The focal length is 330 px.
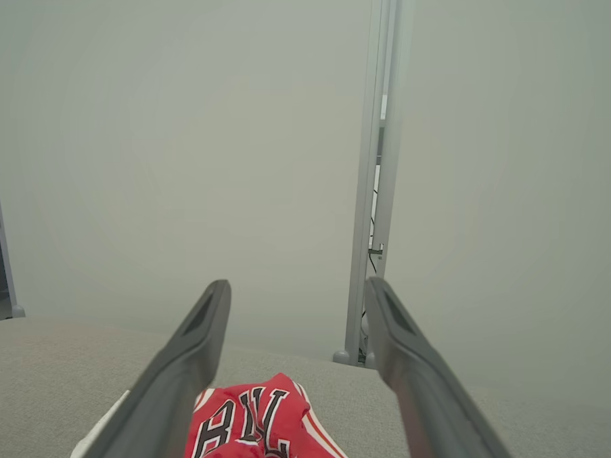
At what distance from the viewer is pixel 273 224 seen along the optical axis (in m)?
0.744

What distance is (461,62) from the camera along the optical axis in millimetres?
633

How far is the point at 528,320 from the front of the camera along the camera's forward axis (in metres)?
0.675

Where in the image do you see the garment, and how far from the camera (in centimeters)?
[260,429], 22.8 centimeters

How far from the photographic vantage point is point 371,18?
25.35 inches

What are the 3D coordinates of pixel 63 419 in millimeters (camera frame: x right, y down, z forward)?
(-247, 195, 322)

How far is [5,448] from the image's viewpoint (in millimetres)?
280

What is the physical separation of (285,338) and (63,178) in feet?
2.246

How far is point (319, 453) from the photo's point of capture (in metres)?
0.226

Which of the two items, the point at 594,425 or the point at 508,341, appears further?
the point at 508,341

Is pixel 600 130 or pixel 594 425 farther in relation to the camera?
pixel 600 130

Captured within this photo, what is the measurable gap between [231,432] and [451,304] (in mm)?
590

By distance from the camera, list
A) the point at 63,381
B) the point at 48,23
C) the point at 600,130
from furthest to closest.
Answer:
1. the point at 48,23
2. the point at 600,130
3. the point at 63,381

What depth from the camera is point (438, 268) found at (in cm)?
69.8

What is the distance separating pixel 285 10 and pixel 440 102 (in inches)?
14.09

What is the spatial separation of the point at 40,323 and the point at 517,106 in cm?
94.8

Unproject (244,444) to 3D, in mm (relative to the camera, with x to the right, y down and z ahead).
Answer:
(-40, 143, 216)

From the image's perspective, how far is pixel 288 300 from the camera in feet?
2.506
